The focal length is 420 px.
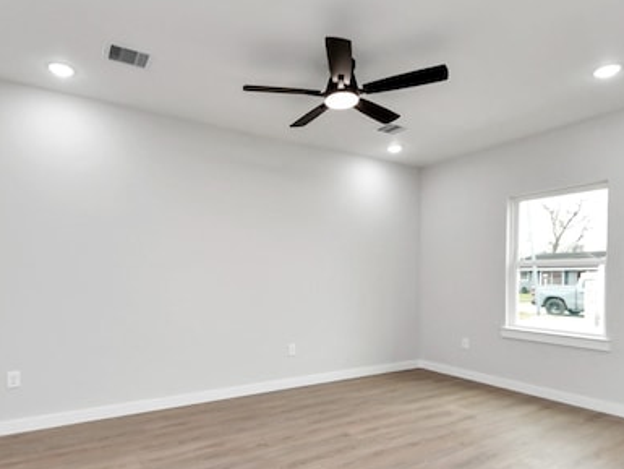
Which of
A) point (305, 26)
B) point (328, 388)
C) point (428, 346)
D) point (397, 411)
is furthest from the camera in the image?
point (428, 346)

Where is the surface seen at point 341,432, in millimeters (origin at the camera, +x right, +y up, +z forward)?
(222, -1561, 3196)

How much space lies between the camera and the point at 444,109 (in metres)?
3.96

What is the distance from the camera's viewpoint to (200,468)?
251cm

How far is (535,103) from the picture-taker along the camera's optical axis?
3878 millimetres

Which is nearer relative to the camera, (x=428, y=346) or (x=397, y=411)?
(x=397, y=411)

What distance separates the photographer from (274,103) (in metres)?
3.68

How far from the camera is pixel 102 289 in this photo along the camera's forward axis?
136 inches

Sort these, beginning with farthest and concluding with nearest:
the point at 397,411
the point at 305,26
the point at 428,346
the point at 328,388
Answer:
the point at 428,346 > the point at 328,388 > the point at 397,411 > the point at 305,26

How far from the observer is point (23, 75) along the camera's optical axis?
313 cm

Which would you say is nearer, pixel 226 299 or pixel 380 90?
pixel 380 90

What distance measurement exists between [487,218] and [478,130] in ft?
3.49

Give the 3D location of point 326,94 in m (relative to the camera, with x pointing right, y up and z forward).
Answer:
(0.08, 0.85, 2.75)

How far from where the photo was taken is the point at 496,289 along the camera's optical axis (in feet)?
16.0

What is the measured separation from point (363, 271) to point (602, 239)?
2.36 metres

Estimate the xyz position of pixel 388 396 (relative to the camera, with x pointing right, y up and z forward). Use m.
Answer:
(0.76, -1.66, 4.21)

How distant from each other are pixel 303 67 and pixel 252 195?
1604 mm

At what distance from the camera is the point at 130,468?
8.10ft

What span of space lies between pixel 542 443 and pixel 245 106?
11.6 ft

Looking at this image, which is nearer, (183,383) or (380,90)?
(380,90)

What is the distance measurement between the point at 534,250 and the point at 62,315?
4.73 m

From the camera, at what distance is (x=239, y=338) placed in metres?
4.17

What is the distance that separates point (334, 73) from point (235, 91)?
3.83ft
